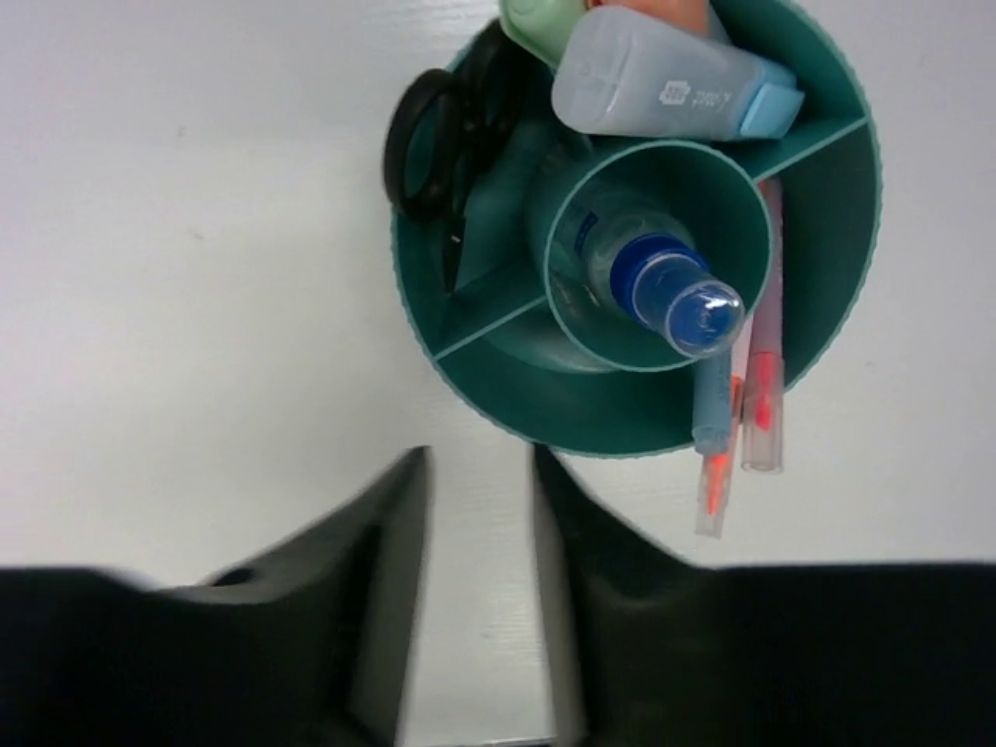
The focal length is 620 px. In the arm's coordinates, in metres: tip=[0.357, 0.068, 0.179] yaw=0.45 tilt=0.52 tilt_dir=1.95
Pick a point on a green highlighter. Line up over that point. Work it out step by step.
Green highlighter: at (537, 24)
Spot straight below the gripper: (478, 347)
Error right in the picture ≈ 0.016 m
Error up in the picture ≈ 0.097 m
Picture right, in the arm's axes = (cos(yaw), sin(yaw)) = (cos(0.45), sin(0.45)) = (0.900, 0.435)
Picture up, in the arm's axes = (-sin(yaw), cos(yaw)) = (-0.435, 0.900)
Move = error right × picture right + error up × picture up = 0.016 × (0.900, 0.435) + 0.097 × (-0.435, 0.900) = (-0.028, 0.094) m
New position = tip + move = (0.357, 0.068) + (-0.028, 0.094) = (0.329, 0.162) m
Length of the move = √((-0.028)² + 0.094²) = 0.098 m
Lined up before moving (within 0.02 m)? 0.098 ≥ 0.02, so no
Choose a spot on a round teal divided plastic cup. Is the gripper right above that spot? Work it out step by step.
Round teal divided plastic cup: at (517, 343)
Spot straight below the gripper: (478, 347)
Error right in the picture ≈ 0.016 m
Error up in the picture ≈ -0.009 m
Picture right, in the arm's axes = (cos(yaw), sin(yaw)) = (cos(0.45), sin(0.45)) = (0.900, 0.435)
Picture up, in the arm's axes = (-sin(yaw), cos(yaw)) = (-0.435, 0.900)
Move = error right × picture right + error up × picture up = 0.016 × (0.900, 0.435) + (-0.009) × (-0.435, 0.900) = (0.018, -0.001) m
New position = tip + move = (0.357, 0.068) + (0.018, -0.001) = (0.375, 0.067) m
Length of the move = √(0.018² + (-0.001)²) = 0.018 m
Lined up (within 0.02 m)? 0.018 < 0.02, so yes
